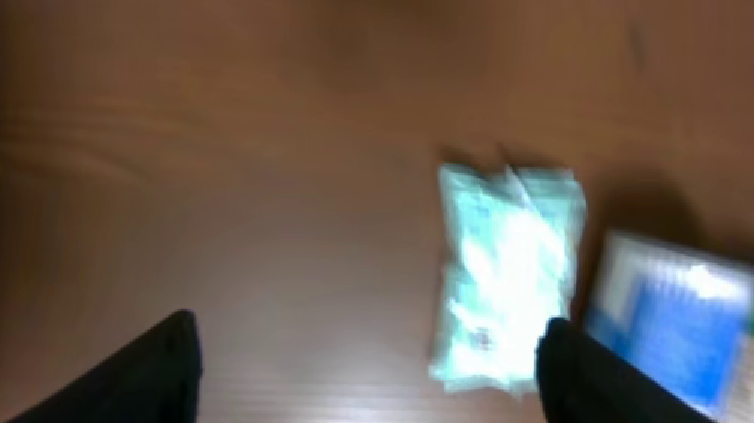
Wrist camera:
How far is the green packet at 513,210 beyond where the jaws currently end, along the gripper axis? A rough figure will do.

20 centimetres

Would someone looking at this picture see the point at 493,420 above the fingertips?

no

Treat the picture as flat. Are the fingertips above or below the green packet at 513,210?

below

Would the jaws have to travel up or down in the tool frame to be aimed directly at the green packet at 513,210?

down

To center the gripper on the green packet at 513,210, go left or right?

right

